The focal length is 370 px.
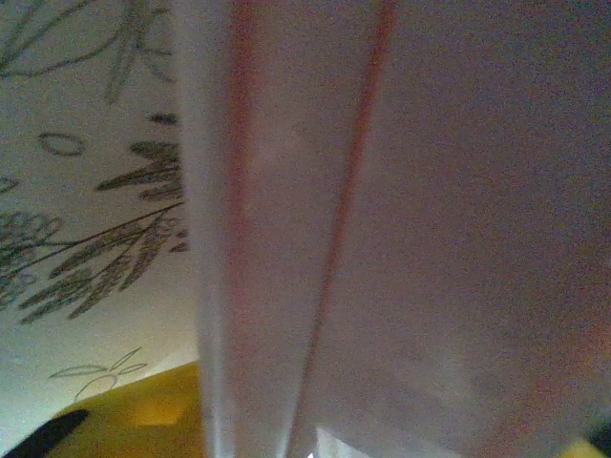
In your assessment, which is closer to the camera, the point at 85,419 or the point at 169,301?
the point at 85,419

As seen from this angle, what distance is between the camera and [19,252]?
0.054m

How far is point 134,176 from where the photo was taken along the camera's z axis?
0.061 meters

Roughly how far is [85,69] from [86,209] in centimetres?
2.1

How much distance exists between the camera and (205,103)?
0.060m

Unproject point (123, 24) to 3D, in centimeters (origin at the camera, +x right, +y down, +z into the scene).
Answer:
(-2.4, -2.7, 4.8)

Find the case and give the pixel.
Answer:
[430, 239]

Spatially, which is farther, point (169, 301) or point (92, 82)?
point (169, 301)

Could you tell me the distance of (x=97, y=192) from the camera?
0.058m

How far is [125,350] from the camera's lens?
82 millimetres

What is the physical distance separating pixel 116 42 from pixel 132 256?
0.122ft

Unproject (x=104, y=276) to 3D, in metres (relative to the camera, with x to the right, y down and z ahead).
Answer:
(-0.037, 0.009, 0.067)

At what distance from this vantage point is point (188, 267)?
0.083m

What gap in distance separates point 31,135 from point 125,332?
4.7cm

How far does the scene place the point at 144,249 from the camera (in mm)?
71

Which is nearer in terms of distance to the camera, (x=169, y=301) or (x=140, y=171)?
(x=140, y=171)

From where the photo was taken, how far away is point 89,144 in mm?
53

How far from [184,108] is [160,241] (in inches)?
1.07
